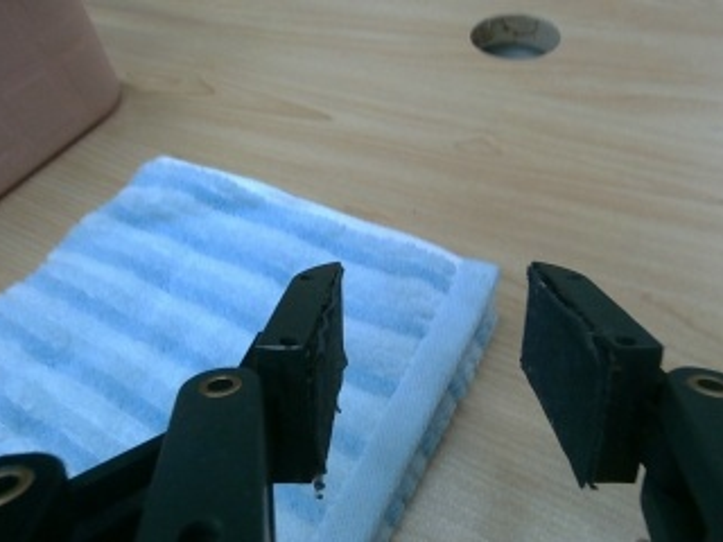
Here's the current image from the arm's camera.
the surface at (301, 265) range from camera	16 centimeters
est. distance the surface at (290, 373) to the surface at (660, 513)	5 centimeters
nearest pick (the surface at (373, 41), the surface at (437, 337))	the surface at (437, 337)
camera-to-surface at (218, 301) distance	16 centimeters
